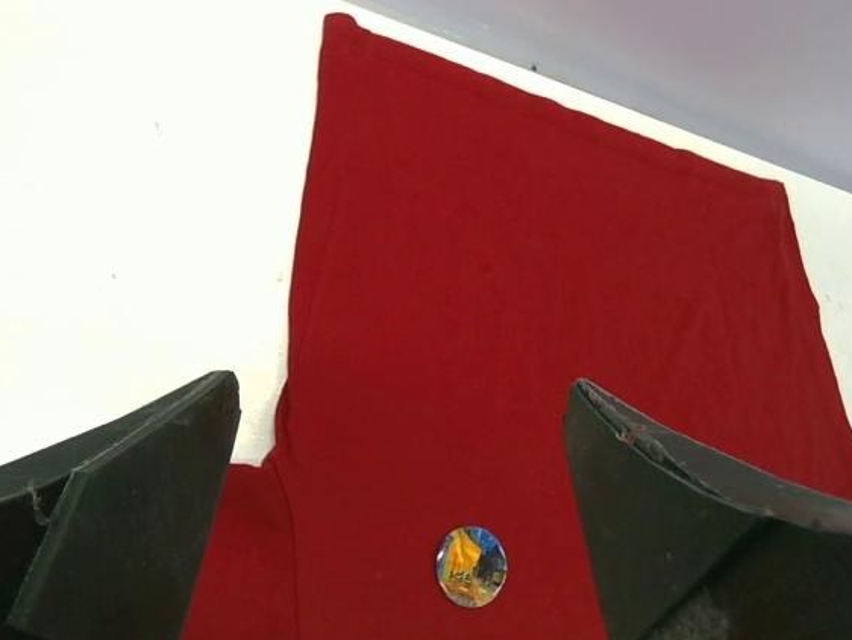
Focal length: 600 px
Centering the tool tip on the fabric at (501, 246) calls for a sideways translation of 0.064 metres to the right.
The forward distance from the fingertips along the approach axis to the fabric at (501, 246) is 0.253 metres.
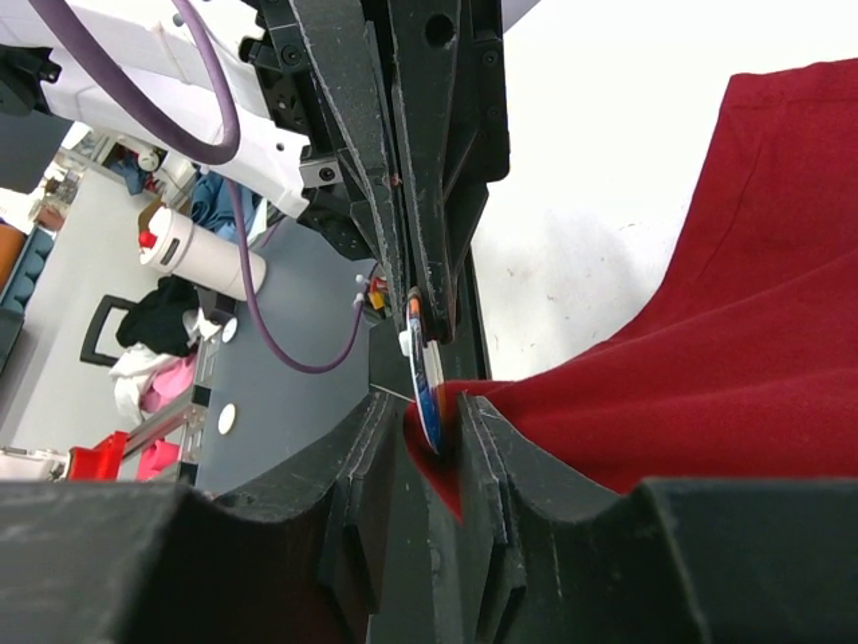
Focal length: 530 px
Centering the tool tip on the fabric at (731, 376) calls for a sideways translation of 0.154 metres to the right.
The forward distance from the fingertips along the approach axis to the fabric at (731, 376) is 0.064 metres.
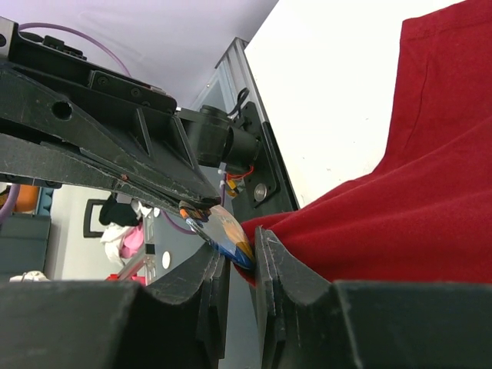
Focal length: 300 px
Centering the tool tip on the fabric at (431, 181) calls for a sideways translation of 0.171 metres to the right.
The forward distance from the fingertips along the approach axis to the fabric at (431, 181) is 0.094 metres.
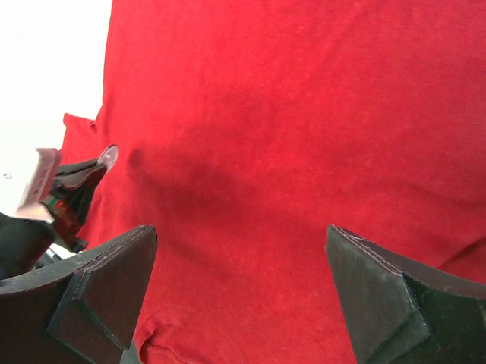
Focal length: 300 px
Centering the tool tip on the fabric at (269, 121) calls for a sideways translation of 0.028 metres to the right.
The forward distance from the fingertips along the approach axis to the fabric at (269, 121) is 0.135 metres.
